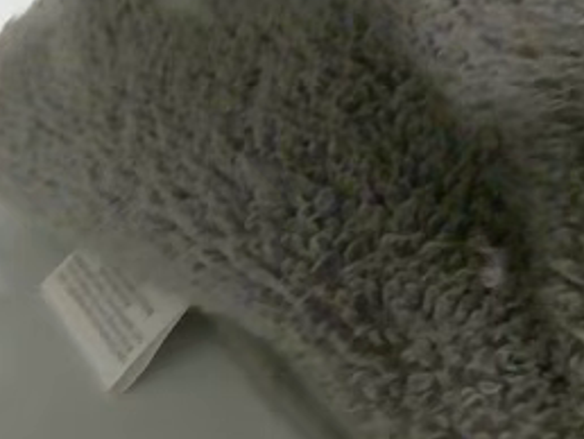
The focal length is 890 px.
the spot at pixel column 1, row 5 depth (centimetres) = 49.2
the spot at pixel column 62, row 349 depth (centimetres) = 30.6
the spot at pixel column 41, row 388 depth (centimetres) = 29.4
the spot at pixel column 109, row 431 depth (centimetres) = 28.1
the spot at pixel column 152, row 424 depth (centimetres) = 28.2
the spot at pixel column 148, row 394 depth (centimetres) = 29.1
